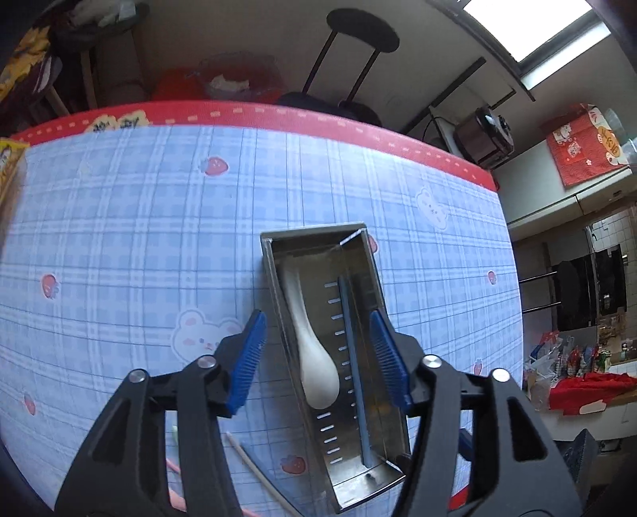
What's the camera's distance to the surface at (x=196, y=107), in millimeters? 233mm
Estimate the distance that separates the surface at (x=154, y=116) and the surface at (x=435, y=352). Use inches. 18in
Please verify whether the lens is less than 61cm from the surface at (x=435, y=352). yes
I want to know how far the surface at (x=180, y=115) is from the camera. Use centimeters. 22cm
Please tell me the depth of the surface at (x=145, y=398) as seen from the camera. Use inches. 2in
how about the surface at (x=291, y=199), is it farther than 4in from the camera yes
